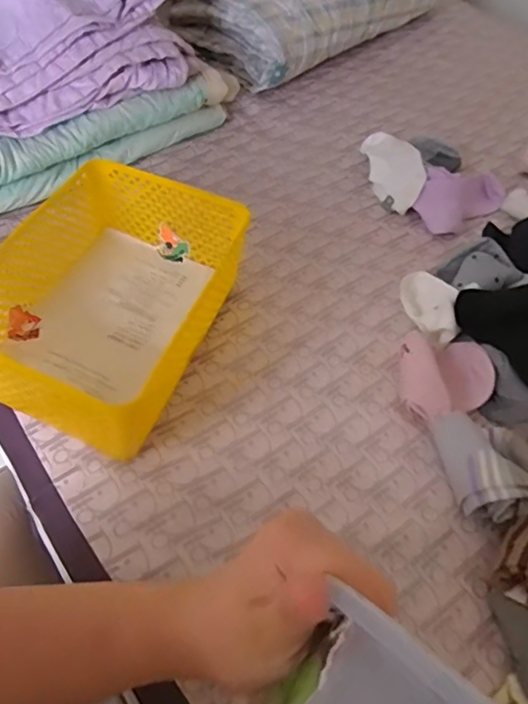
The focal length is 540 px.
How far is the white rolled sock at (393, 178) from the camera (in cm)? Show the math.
Endpoints: (378, 131), (405, 213)
Physical size ≈ 12.0 cm
Size in the image = √((405 − 378)² + (213 − 131)²) = 86 px
Depth = focal length × physical size / size in the image = 540 × 12.0 / 86 = 75.3 cm
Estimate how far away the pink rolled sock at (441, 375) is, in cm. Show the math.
Endpoints: (398, 374), (496, 374)
Physical size ≈ 9.8 cm
Size in the image = 496 − 398 = 98 px
Depth = focal length × physical size / size in the image = 540 × 9.8 / 98 = 54.0 cm
